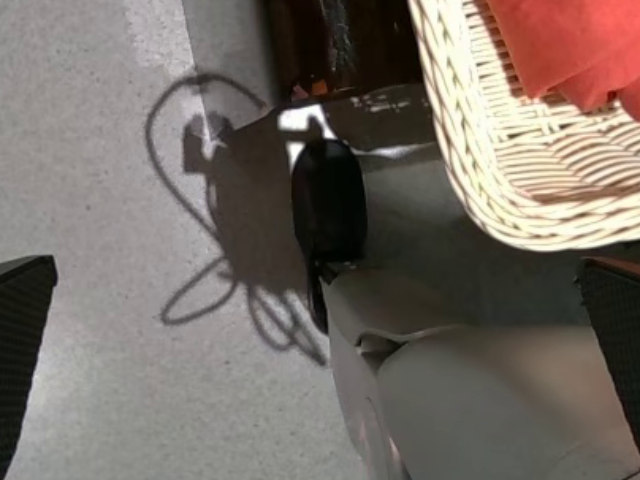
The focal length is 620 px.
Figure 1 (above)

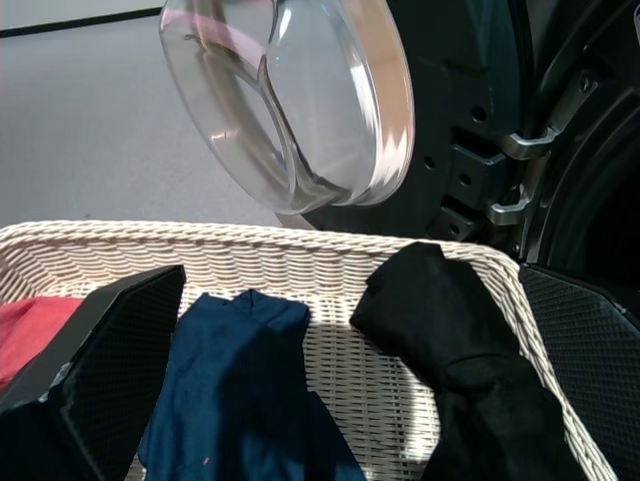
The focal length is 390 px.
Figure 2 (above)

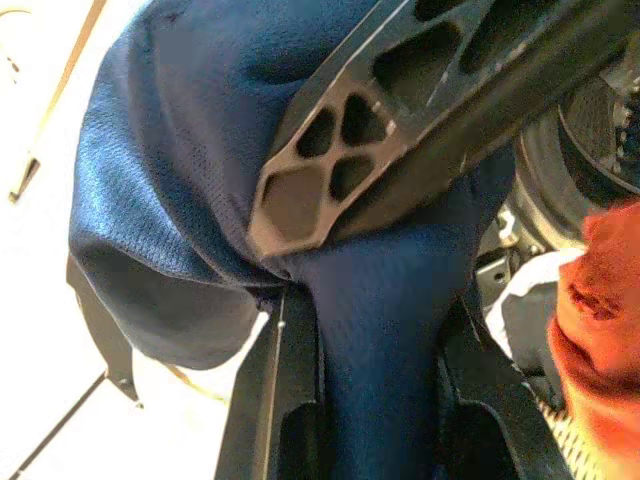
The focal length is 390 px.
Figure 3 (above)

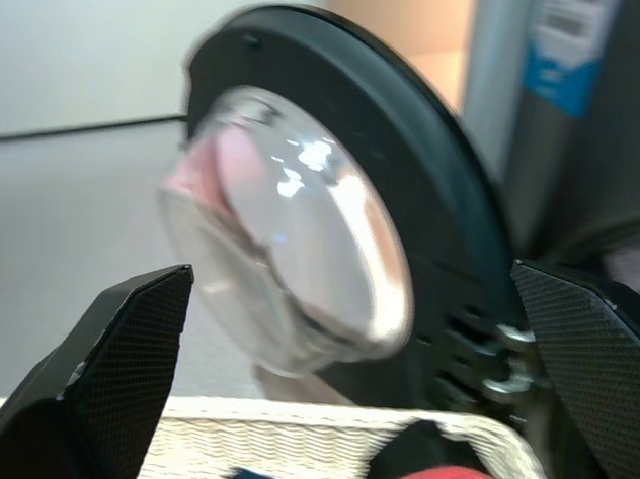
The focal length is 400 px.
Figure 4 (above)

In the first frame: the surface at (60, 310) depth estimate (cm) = 64.3
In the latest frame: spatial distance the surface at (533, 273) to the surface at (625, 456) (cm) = 3.9
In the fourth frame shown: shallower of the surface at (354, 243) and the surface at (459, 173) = surface at (459, 173)
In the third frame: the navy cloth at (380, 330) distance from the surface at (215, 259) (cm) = 4.2
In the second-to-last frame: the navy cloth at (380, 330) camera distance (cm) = 7.3
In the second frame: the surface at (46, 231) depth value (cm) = 33.0
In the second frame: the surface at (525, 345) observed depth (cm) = 30.2
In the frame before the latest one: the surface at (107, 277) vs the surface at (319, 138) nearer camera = surface at (319, 138)
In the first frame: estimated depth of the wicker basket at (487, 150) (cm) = 23.5
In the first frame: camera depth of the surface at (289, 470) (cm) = 68.8
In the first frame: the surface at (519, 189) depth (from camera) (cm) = 24.6
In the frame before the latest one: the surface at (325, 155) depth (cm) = 7.0
